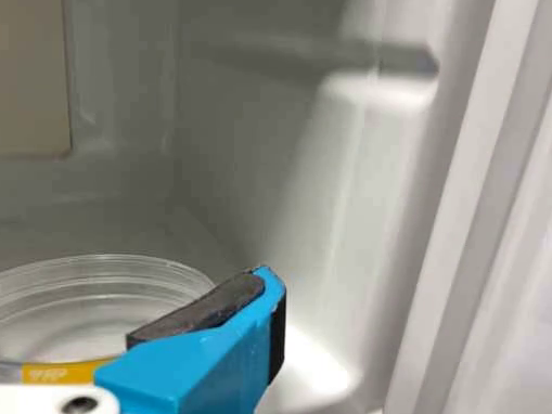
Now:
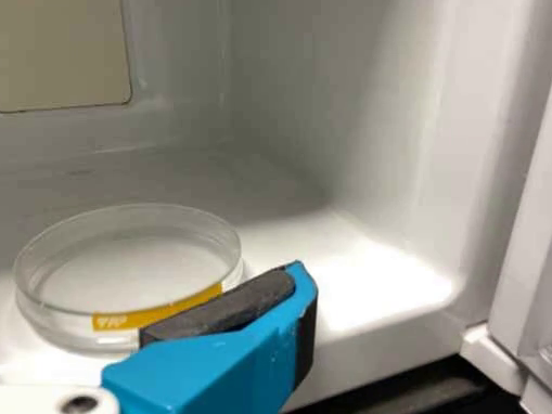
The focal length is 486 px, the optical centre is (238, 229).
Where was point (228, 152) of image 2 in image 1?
[165, 207]
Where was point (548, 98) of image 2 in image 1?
[433, 222]
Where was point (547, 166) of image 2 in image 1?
[430, 282]
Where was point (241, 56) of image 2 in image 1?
[183, 120]
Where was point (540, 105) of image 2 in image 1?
[427, 227]
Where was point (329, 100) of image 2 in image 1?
[257, 179]
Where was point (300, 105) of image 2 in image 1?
[233, 177]
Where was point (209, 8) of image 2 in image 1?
[155, 71]
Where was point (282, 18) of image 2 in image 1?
[221, 95]
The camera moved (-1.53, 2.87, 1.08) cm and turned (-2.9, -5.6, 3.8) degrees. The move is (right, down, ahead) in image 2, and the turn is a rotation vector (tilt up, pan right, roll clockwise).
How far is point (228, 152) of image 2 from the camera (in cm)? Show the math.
In image 1: (165, 207)
Lens distortion: small
With the camera's turn undone = (165, 207) rotated by (2.9, 5.6, -3.8) degrees = (211, 186)
Shift in y = 186 - 152 = 34 px
Pixels from centre = 186 - 229 = -43 px
Depth = (focal length × move down - pixels from centre × move ahead) / shift = (486 × 2.87 - (-43) × 1.08) / 34 = (1394.82 - (-46.44)) / 34 = 1441.26 / 34 = 42.4 cm
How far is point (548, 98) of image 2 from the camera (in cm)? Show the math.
In image 1: (433, 222)
Lens distortion: small
With the camera's turn undone = (433, 222) rotated by (2.9, 5.6, -3.8) degrees = (489, 181)
Shift in y = 181 - 98 = 83 px
Pixels from centre = 181 - 229 = -48 px
Depth = (focal length × move down - pixels from centre × move ahead) / shift = (486 × 2.87 - (-48) × 1.08) / 83 = (1394.82 - (-51.84)) / 83 = 1446.66 / 83 = 17.4 cm
